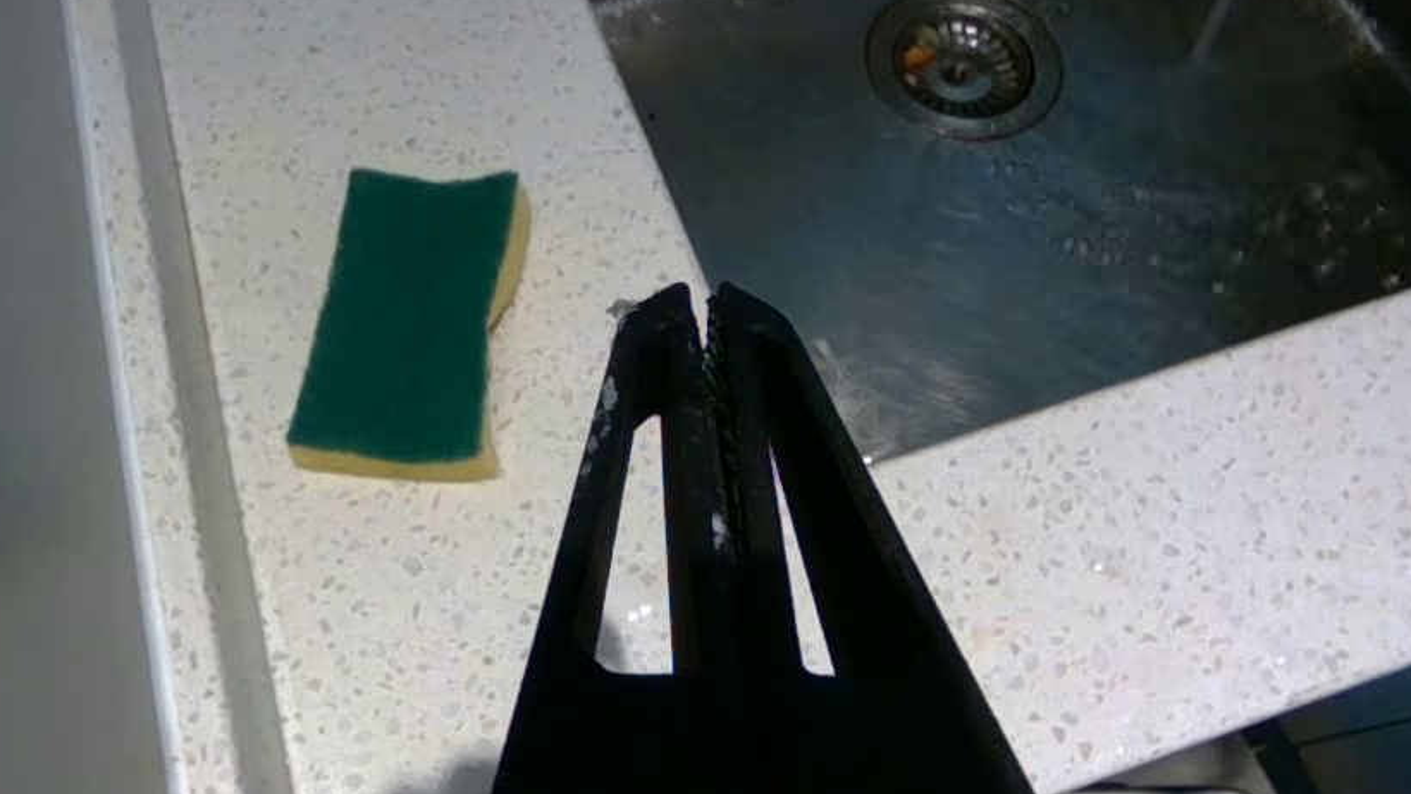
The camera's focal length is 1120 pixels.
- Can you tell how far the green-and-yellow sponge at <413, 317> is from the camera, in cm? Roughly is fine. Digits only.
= 37
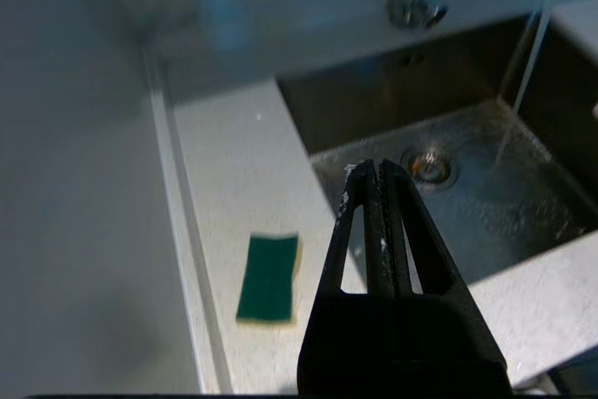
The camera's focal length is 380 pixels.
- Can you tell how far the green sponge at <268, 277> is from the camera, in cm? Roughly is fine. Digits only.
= 43
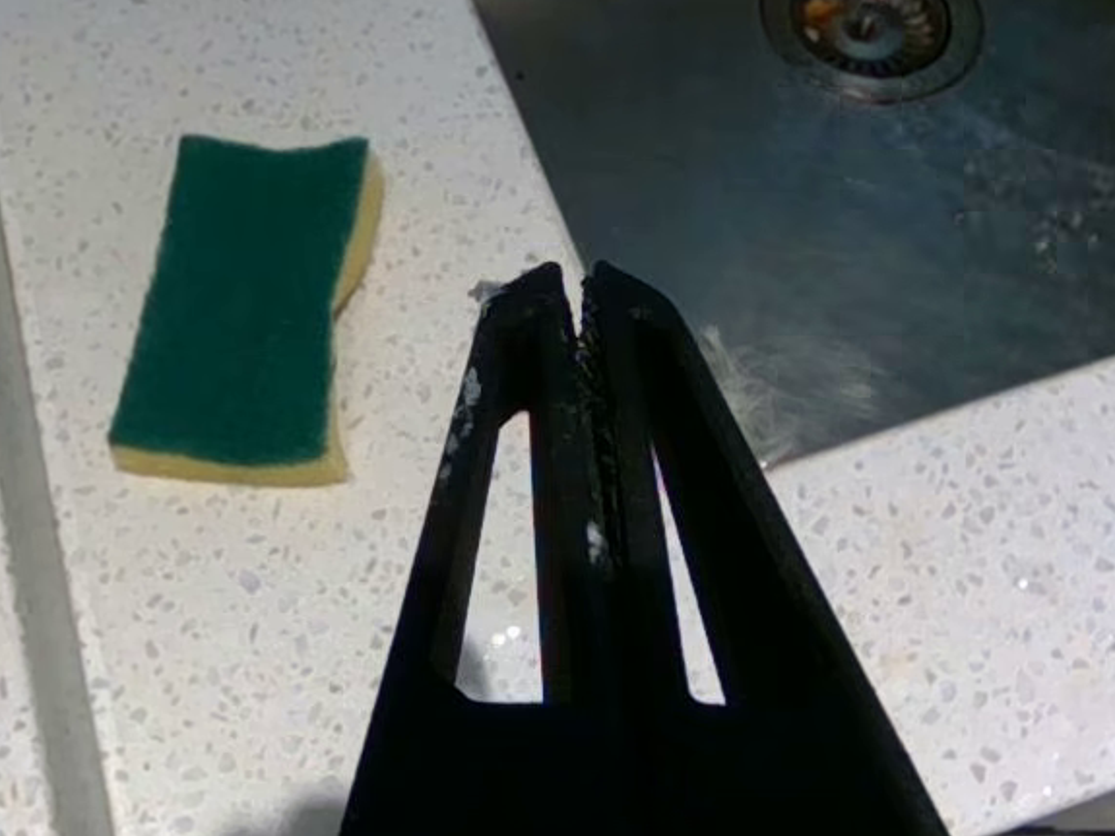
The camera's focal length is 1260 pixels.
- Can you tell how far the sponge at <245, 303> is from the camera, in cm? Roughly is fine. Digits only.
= 37
